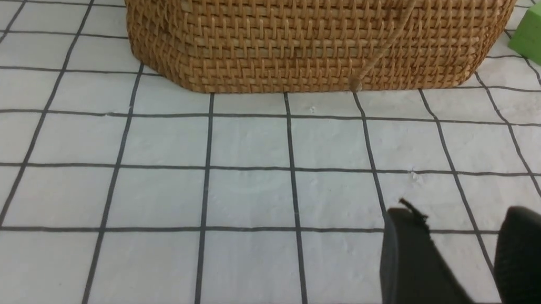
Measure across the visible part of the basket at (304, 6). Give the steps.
True size ≈ 23.8 cm
Opposite edges: (126, 10), (512, 10)
Size in pixels = 512 − 126 = 386 px
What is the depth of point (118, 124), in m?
0.275
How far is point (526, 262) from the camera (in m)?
0.105
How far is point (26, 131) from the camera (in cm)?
26.6
